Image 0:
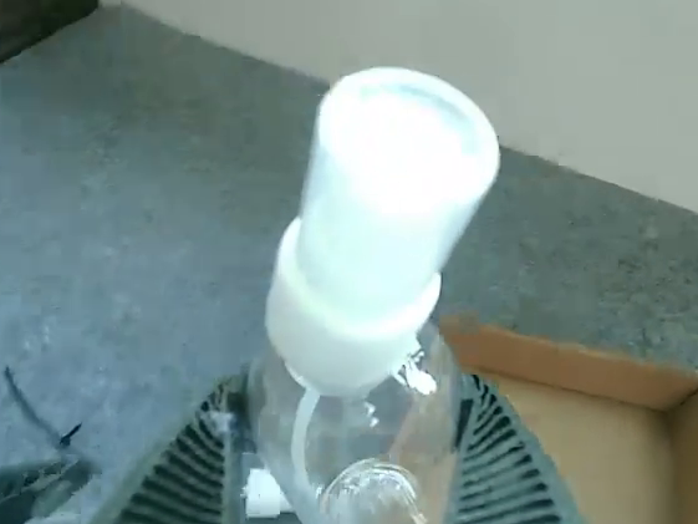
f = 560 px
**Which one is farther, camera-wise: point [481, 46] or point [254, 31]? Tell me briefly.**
My answer is point [254, 31].

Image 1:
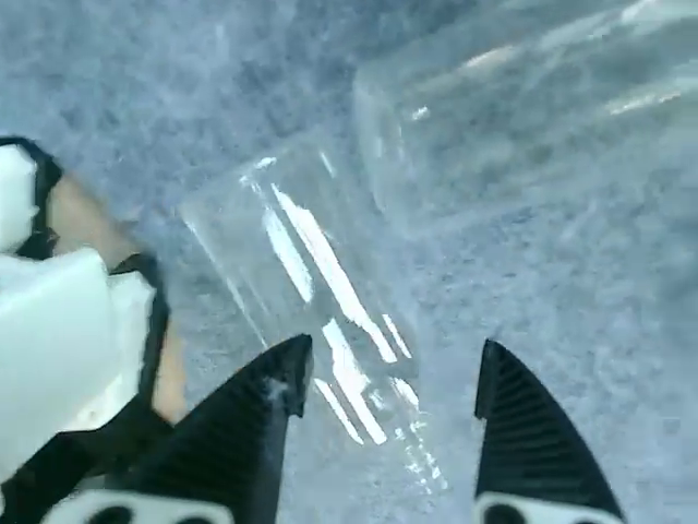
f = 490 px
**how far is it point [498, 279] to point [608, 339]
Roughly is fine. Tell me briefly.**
Approximately 4 centimetres.

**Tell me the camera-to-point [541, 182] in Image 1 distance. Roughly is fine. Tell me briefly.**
Somewhere near 13 centimetres.

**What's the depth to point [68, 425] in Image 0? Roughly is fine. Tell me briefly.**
It's 34 centimetres away.

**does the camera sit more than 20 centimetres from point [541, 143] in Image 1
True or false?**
false

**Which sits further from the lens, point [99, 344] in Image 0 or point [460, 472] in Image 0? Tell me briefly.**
Point [99, 344] in Image 0 sits farther back.

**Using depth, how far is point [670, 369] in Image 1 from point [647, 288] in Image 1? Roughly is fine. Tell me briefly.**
~3 centimetres

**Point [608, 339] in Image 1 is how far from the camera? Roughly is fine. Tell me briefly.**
Around 14 centimetres.

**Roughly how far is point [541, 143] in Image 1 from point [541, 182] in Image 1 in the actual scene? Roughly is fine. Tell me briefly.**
roughly 1 centimetre

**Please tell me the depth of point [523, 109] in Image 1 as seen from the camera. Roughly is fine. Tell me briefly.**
Its depth is about 12 centimetres.

